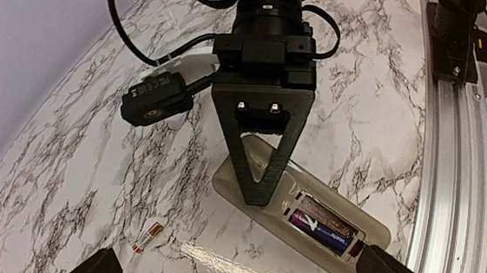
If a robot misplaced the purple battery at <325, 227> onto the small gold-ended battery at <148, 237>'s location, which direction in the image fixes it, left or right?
right
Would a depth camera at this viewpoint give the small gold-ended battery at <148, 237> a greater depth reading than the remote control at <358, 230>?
yes
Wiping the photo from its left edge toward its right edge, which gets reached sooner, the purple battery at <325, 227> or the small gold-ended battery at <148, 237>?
the small gold-ended battery
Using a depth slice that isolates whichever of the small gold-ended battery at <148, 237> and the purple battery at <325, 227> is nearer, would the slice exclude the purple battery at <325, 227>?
no
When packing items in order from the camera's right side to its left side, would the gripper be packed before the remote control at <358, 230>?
no
